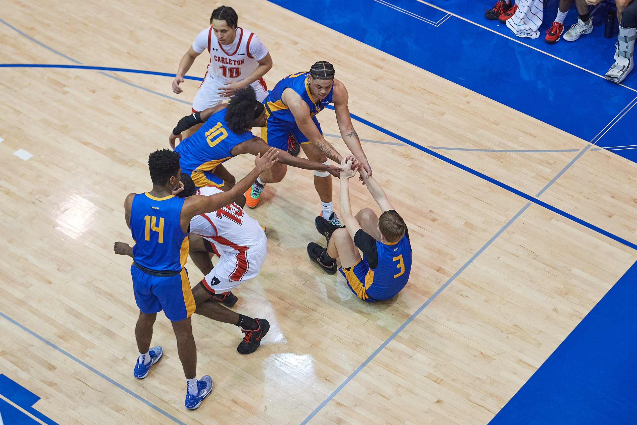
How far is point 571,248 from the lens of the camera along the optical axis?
11.6 metres

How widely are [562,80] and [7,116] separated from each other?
23.0 ft

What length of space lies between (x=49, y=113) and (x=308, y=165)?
459 centimetres

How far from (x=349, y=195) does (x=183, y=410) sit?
393 centimetres

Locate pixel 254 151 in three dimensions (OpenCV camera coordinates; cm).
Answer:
(-51, -49, 988)

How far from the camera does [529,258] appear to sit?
1142cm

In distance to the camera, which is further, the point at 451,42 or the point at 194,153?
the point at 451,42

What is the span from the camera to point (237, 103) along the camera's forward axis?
959 cm

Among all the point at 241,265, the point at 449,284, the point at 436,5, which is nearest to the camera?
the point at 241,265

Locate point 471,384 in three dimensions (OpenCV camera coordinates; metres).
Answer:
(1.19, 1.34, 9.56)

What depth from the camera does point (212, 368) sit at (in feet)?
31.5

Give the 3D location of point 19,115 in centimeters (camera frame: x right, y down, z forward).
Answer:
(-330, -106, 1355)

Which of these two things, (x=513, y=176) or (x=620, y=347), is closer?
(x=620, y=347)

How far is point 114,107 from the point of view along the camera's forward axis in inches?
551

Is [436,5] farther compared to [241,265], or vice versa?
[436,5]

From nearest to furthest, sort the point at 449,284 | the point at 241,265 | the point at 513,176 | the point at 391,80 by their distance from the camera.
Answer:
the point at 241,265 → the point at 449,284 → the point at 513,176 → the point at 391,80

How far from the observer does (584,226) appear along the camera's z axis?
12070mm

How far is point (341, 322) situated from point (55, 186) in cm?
356

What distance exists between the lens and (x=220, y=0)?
58.0 ft

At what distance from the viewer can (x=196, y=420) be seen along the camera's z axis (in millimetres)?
8961

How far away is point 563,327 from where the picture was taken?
410 inches

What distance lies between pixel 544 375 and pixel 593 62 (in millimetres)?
7552

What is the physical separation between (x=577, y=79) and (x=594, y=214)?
3.98 metres
